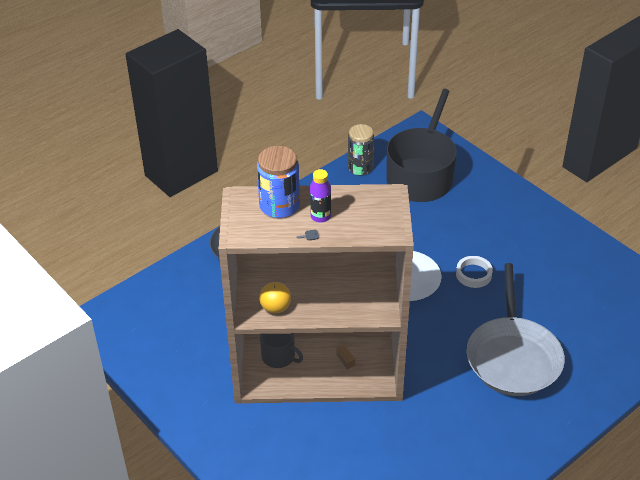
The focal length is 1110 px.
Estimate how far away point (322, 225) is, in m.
2.362
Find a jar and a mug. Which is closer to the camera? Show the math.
Jar: pixel (278, 181), depth ~ 229.9 cm
Mug: pixel (279, 350), depth ~ 270.0 cm
Compare the depths: 229.9 < 270.0
Closer to the camera: jar
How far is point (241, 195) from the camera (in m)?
2.432
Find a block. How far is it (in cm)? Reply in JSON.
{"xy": [345, 356], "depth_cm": 273.8}
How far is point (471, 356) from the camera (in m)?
2.754
